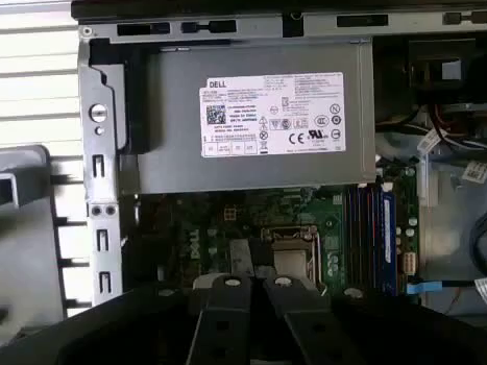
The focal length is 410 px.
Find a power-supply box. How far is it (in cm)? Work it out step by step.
Location: (248, 118)
Edges: (150, 119), (372, 110)
Apparent size = √((372 - 150)² + (119 - 110)²) = 222 px
Actual size ≈ 12.0 cm
Distance from the camera = focal length × actual size / apparent size = 410 × 12.0 / 222 = 22.2 cm
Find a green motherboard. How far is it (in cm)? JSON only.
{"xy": [243, 221], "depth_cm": 37.0}
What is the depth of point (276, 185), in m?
0.23
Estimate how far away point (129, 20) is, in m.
0.21
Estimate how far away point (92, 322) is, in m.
0.10
